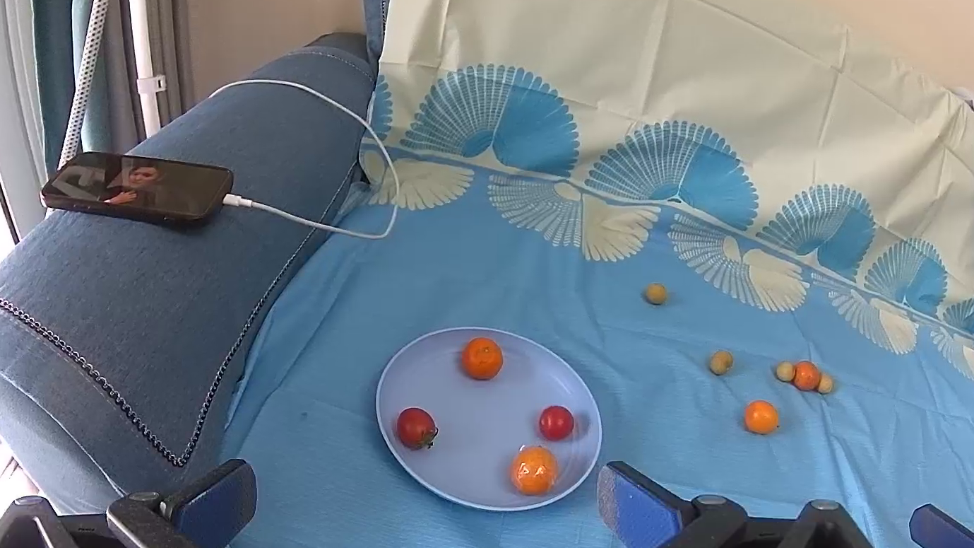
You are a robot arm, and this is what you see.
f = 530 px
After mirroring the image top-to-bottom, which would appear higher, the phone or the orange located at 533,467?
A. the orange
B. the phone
A.

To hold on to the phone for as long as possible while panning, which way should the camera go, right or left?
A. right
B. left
B.

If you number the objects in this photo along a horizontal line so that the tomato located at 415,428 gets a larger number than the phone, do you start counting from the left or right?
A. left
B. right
A.

